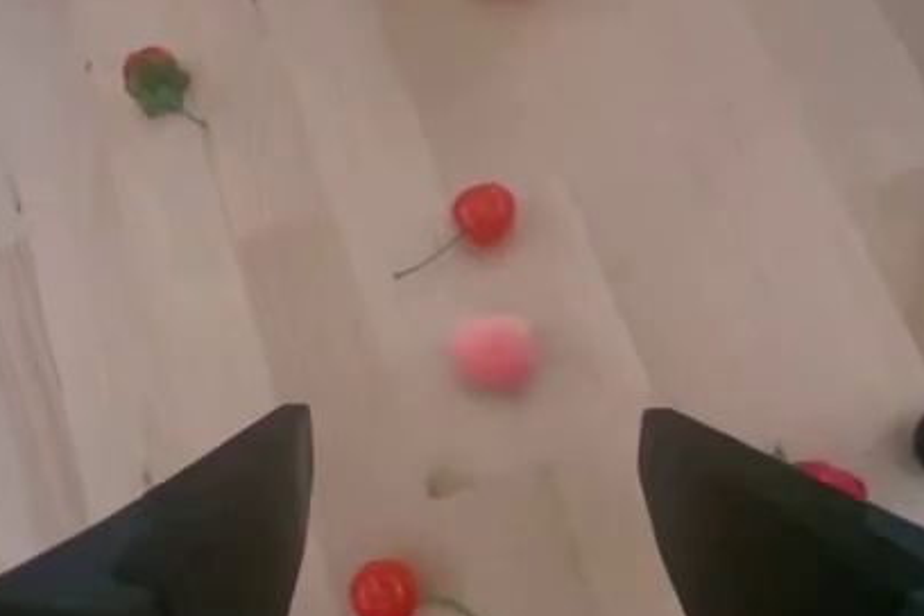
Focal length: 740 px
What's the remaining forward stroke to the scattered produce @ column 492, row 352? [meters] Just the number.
0.159

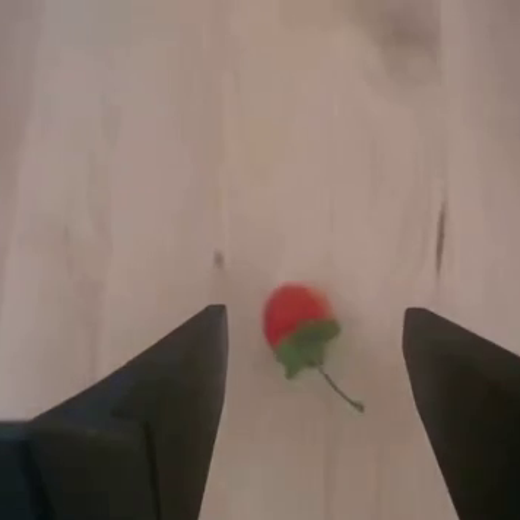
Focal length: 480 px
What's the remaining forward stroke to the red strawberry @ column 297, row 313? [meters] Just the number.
0.058

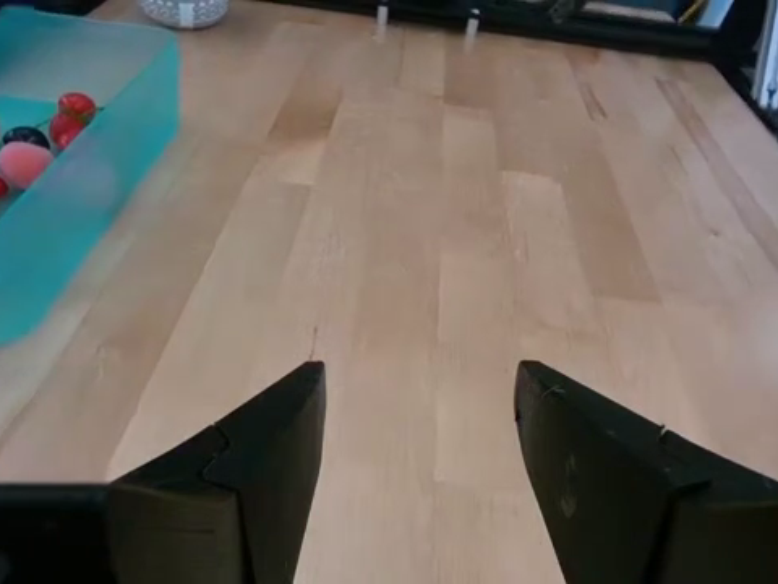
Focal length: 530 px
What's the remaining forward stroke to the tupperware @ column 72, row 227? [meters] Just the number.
0.183

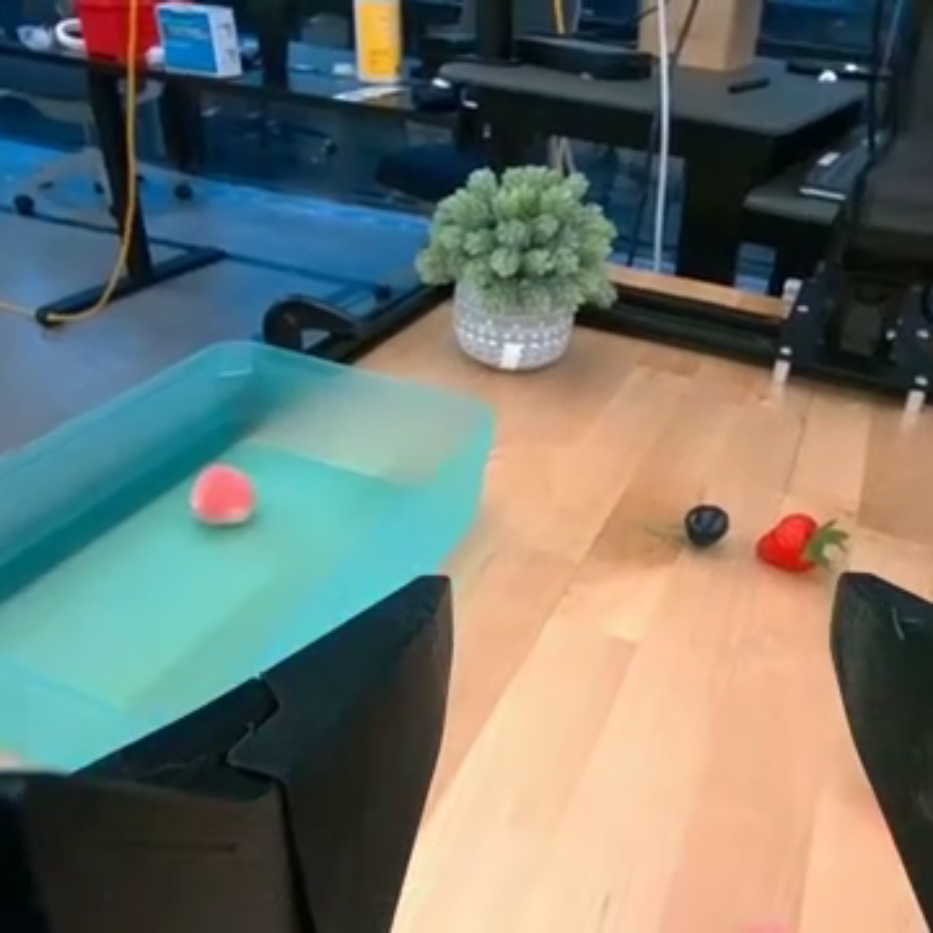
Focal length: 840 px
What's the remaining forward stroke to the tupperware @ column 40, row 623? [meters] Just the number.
0.242

